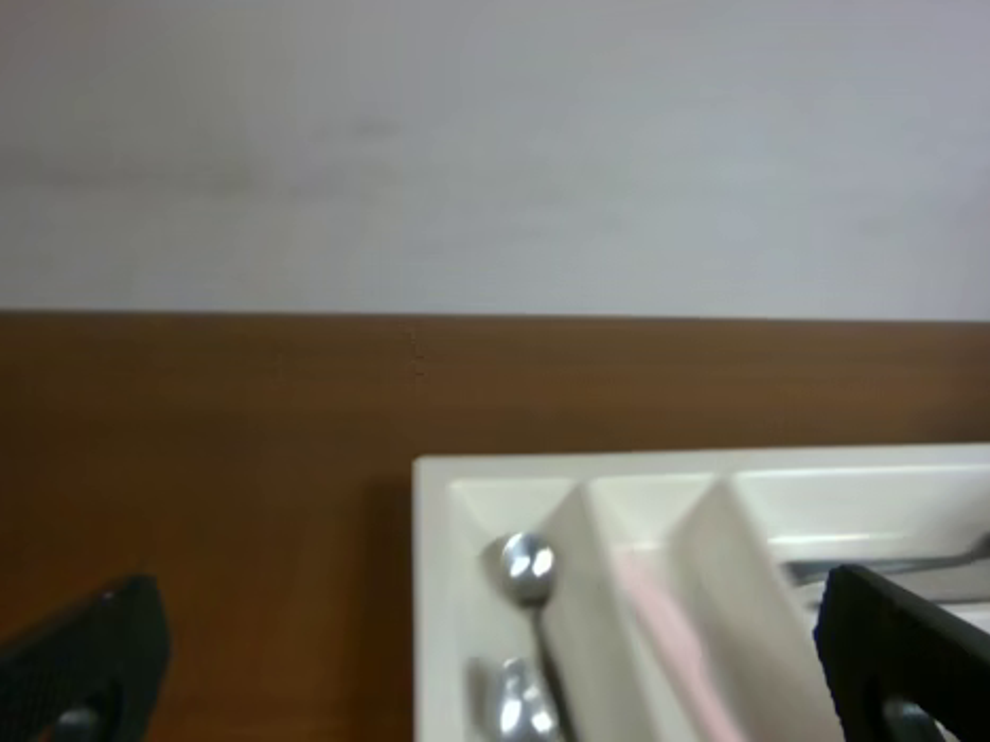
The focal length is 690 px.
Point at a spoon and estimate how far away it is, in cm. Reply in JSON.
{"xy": [522, 709], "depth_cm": 29.6}
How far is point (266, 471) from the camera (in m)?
0.45
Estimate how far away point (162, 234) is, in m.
0.58
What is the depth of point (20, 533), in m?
0.39
